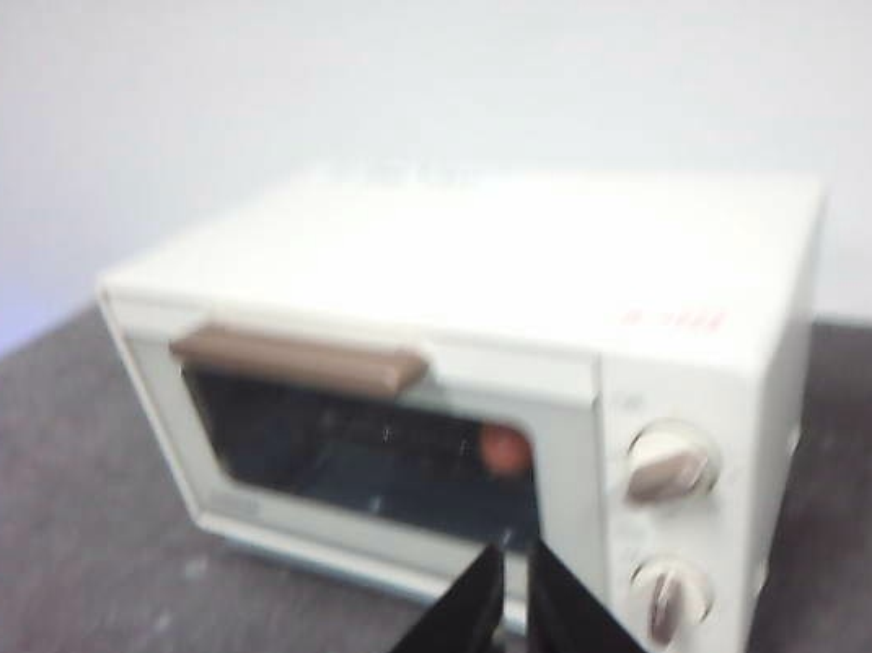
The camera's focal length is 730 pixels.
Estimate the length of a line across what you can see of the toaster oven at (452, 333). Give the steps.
Physical size ≈ 27.2 cm
Opposite edges: (428, 599), (467, 175)
Apparent size = sqrt((467 - 428)^2 + (599 - 175)^2) = 426 px
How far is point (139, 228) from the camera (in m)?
0.978
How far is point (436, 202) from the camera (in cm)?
45.9
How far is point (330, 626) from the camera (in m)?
0.448
